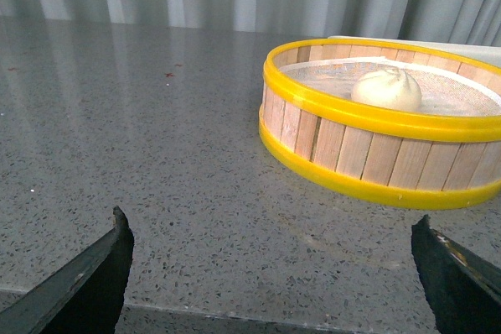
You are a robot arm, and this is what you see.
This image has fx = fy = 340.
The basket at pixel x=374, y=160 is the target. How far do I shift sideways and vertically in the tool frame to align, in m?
0.079 to the right, then 0.037 down
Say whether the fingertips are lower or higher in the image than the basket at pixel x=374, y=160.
lower
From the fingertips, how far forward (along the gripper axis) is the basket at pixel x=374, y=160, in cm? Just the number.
11.2
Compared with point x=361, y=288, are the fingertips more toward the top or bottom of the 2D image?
top
